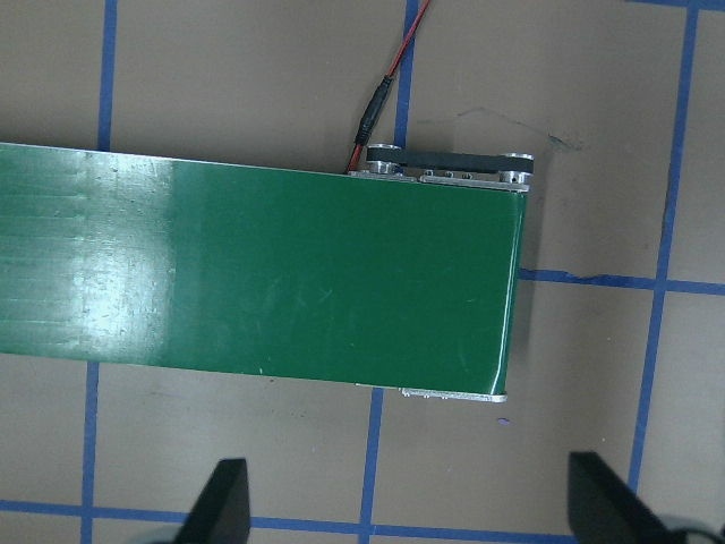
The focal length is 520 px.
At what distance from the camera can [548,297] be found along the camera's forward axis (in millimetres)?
455

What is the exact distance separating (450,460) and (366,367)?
14.3 cm

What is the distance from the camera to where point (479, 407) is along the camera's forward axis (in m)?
0.462

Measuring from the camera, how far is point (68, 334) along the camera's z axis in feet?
1.255

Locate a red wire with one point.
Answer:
(391, 68)

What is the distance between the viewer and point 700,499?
1.571 feet

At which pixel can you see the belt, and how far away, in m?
(284, 285), 0.384 m

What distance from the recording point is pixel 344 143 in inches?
17.13

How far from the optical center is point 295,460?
0.460 meters

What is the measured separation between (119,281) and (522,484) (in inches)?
14.96

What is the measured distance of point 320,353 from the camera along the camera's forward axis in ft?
1.277

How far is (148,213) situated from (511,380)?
0.326m

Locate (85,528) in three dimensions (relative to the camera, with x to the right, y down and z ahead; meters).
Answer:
(-0.248, 0.227, 0.459)

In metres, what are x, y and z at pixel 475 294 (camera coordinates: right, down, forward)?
(0.080, 0.017, 0.388)

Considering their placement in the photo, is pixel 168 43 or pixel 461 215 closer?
pixel 461 215

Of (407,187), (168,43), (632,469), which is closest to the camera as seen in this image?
(407,187)

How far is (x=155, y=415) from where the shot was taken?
0.452 metres

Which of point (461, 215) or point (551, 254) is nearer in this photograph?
point (461, 215)

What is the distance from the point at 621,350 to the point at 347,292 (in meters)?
0.257
